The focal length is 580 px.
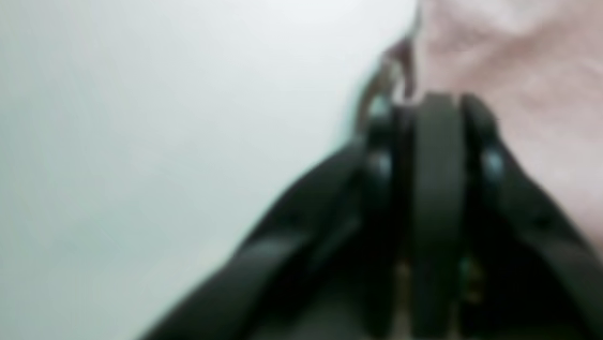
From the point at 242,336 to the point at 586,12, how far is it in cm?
12.3

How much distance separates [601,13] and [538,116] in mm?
33

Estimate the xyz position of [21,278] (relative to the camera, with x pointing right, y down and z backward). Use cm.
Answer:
(-5.5, 2.2, -13.1)

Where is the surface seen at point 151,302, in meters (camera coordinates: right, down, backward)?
(-0.031, 0.028, -0.134)

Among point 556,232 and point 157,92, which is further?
point 157,92

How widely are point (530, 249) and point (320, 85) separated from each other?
79 millimetres

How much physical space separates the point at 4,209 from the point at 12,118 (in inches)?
0.74

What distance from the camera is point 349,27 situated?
145mm

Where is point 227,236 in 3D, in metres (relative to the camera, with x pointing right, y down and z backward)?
(-0.016, 0.015, -0.137)

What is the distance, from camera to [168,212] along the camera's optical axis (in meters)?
0.137

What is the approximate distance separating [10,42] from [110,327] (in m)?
0.063

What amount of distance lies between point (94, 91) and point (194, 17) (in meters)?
0.027

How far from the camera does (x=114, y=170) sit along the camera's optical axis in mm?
136

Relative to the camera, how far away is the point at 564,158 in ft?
0.453

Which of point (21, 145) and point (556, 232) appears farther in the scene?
point (21, 145)

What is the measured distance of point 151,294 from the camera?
134 mm

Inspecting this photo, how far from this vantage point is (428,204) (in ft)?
0.304

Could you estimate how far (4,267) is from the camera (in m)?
0.131

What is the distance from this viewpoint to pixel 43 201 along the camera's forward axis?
133 mm

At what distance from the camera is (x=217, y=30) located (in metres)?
0.142
